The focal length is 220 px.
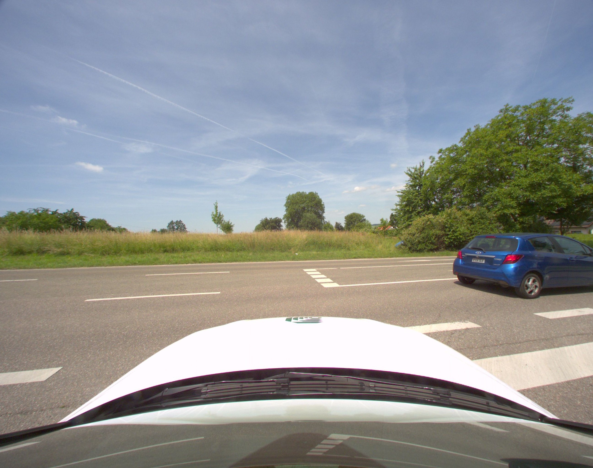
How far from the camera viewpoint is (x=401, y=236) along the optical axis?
1564 cm

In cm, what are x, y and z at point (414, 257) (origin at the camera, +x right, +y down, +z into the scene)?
(703, 150, 1372)

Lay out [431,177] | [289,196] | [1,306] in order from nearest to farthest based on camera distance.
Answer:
[1,306], [431,177], [289,196]

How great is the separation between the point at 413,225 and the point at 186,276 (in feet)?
48.0

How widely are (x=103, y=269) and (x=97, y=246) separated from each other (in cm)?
421

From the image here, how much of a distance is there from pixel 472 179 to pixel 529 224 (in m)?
5.04

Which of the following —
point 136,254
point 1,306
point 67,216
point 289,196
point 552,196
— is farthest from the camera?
point 289,196

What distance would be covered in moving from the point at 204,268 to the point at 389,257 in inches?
411

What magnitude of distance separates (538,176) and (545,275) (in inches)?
585

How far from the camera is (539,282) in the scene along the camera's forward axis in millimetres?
5179

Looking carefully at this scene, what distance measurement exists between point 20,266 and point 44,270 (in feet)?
5.85

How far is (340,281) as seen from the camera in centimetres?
682

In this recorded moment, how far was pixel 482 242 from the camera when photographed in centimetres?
673

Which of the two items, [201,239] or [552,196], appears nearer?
[201,239]

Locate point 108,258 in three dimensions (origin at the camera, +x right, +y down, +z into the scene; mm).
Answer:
(-10259, 1344, 11847)

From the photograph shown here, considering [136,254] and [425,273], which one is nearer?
[425,273]

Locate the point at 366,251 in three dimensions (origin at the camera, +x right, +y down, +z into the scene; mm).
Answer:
(4503, 1286, 15170)

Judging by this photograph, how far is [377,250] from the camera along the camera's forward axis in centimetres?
1572

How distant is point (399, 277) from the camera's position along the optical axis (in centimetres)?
734

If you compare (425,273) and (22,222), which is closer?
(425,273)

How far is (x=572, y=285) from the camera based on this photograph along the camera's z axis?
5.70m

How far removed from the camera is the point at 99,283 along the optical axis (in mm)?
6674

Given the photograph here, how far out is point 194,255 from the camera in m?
12.7
